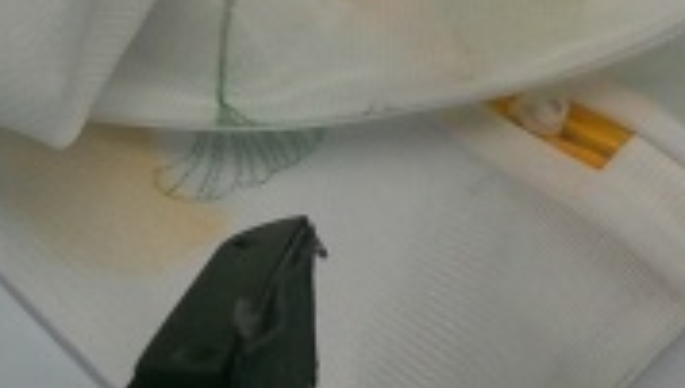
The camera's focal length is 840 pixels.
Find which of the spot at pixel (444, 336) and the spot at pixel (421, 159) lies farther from the camera.
A: the spot at pixel (421, 159)
B: the spot at pixel (444, 336)
Answer: A
Quick one: depth of the cloth at (482, 274)?
A: 155 millimeters
B: 77 millimeters
Answer: A
How far is the spot at pixel (529, 78) from me, looking through this camera?
A: 43 millimeters
B: 22 millimeters
C: 85 millimeters
D: 167 millimeters
Answer: D
Estimate how far the spot at pixel (67, 297) lies from the spot at pixel (305, 101) in the physical scene.
A: 59 millimeters
B: 28 millimeters
C: 85 millimeters
D: 41 millimeters
Answer: A
If I'm looking through this camera, how far away is the spot at pixel (590, 167)?
A: 161 millimeters
B: 373 millimeters
C: 245 millimeters
Answer: A
